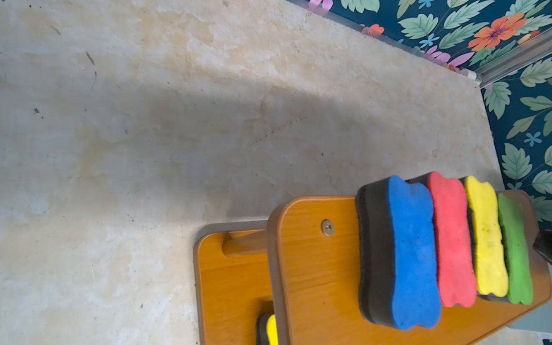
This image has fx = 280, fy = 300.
the point at (361, 232) range from camera	149mm
spatial distance the point at (6, 340) to the point at (361, 232)	233mm
estimated depth of the point at (6, 340)	170mm
range to the point at (386, 171)	421mm
distance the point at (386, 171) to the point at (224, 306)	298mm
est. distance the point at (80, 40) to the point at (259, 75)	175mm
the point at (224, 306) camera distance	237mm
